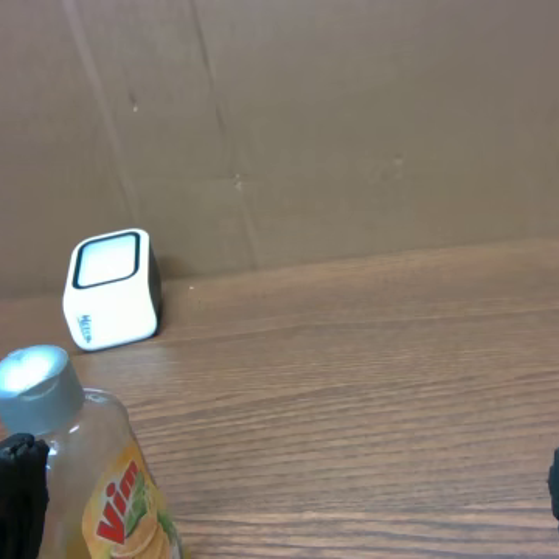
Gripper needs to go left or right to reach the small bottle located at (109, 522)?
left

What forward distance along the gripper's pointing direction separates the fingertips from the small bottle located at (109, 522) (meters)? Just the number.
0.076

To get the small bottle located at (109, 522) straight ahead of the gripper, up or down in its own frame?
down

